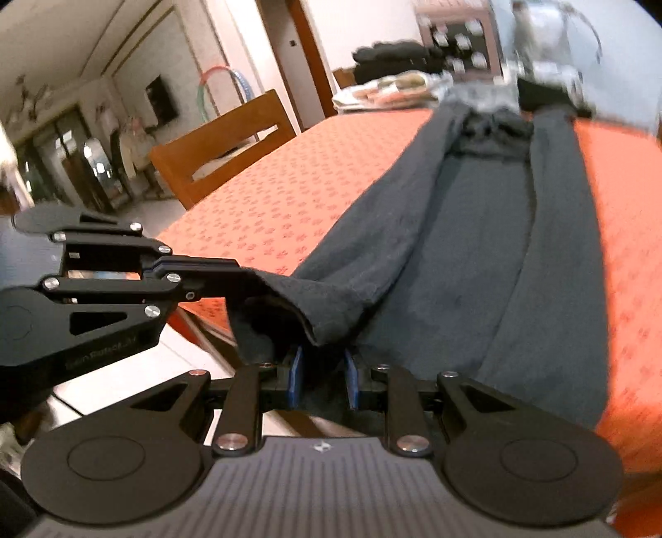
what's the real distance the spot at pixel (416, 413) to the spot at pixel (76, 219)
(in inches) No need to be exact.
About 8in apart.
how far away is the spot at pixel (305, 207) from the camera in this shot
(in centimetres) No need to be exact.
36cm or so.
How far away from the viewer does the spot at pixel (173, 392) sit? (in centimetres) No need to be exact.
Roughly 8cm.
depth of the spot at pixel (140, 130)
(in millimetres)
3805mm from the camera.
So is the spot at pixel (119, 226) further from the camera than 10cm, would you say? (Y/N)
Y
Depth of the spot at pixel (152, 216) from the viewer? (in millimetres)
Somewhere near 3484mm.
